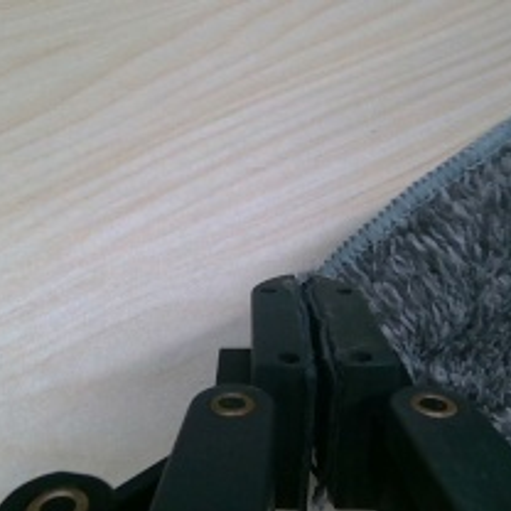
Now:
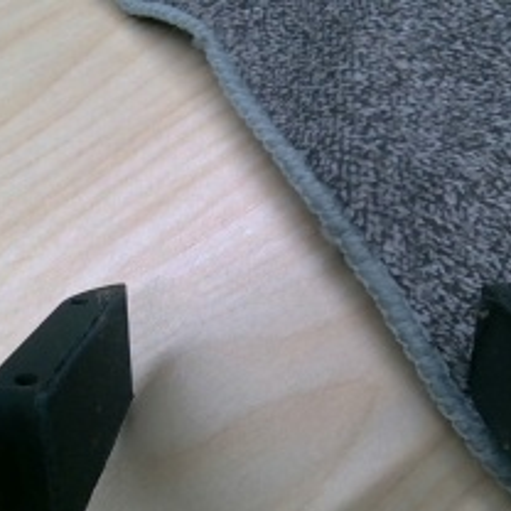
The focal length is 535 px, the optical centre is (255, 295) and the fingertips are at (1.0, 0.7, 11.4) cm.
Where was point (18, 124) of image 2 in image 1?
[40, 122]
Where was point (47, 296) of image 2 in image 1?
[56, 255]
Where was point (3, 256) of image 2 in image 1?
[22, 220]
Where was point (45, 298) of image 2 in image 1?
[54, 256]
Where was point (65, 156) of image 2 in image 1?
[76, 153]
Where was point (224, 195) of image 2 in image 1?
[198, 199]
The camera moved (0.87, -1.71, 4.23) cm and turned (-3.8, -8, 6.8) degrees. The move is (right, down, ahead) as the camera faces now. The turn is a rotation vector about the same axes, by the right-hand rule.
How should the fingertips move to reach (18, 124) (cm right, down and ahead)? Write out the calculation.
In image 1: (40, 122)
Lens distortion: small
With the camera's turn undone = (40, 122) rotated by (3.8, 8, -6.8) degrees = (99, 113)
Shift in x = 99 - 18 = 81 px
Pixels from centre = 99 - 255 = -156 px
Depth = (focal length · move right - pixels from centre · move ahead) / shift = (535 · 0.87 - (-156) · 4.23) / 81 = (465.45 - (-659.88)) / 81 = 1125.33 / 81 = 13.9 cm
Right of the camera = (x - centre x) · depth / focal length = (18 - 255) · 13.9 / 535 = -6.2 cm
Down from the camera = (y - centre y) · depth / focal length = (124 - 295) · 13.9 / 535 = -4.4 cm
From the fingertips = (right, down, depth) - fingertips = (-6.2, -4.4, 13.9) - (1.0, 0.7, 11.4) = (-7.2, -5.1, 2.5) cm
Would closing now pinch that exact spot? no
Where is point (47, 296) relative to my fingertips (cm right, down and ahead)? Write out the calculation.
In image 1: (56, 255)
Lens distortion: small
With the camera's turn undone = (56, 255) rotated by (3.8, 8, -6.8) degrees = (131, 240)
Shift in x = 131 - 47 = 84 px
Pixels from centre = 131 - 255 = -124 px
Depth = (focal length · move right - pixels from centre · move ahead) / shift = (535 · 0.87 - (-124) · 4.23) / 84 = (465.45 - (-524.52)) / 84 = 989.97 / 84 = 11.8 cm
Right of the camera = (x - centre x) · depth / focal length = (47 - 255) · 11.8 / 535 = -4.6 cm
Down from the camera = (y - centre y) · depth / focal length = (296 - 295) · 11.8 / 535 = 0.0 cm
From the fingertips = (right, down, depth) - fingertips = (-4.6, 0.0, 11.8) - (1.0, 0.7, 11.4) = (-5.6, -0.7, 0.4) cm
Would closing now pinch that exact spot? no
